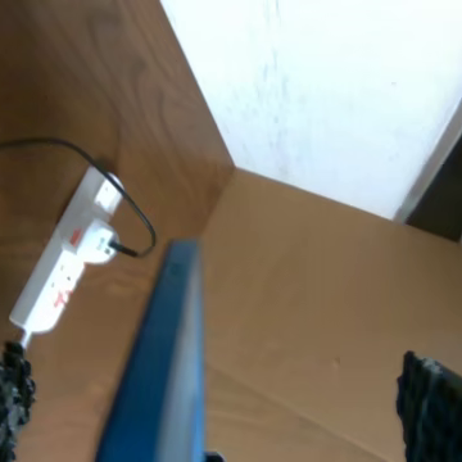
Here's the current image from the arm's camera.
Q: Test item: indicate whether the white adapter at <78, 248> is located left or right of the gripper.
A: Left.
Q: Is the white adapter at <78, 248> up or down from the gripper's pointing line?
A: Down.
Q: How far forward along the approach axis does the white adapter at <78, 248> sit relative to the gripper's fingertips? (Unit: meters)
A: Approximately 0.331 m.
